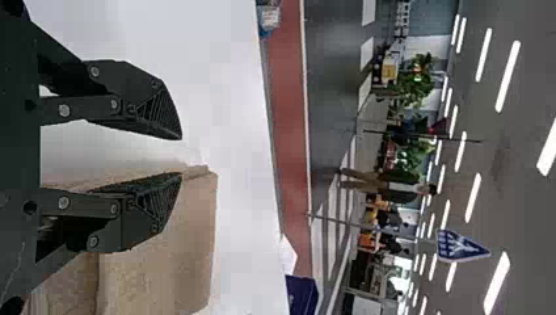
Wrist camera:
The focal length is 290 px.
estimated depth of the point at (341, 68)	4.69 meters
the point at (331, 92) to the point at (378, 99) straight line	5.03 meters
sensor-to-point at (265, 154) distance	0.56 meters
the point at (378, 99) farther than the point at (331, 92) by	4.42 meters
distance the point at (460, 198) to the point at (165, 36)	8.57 meters
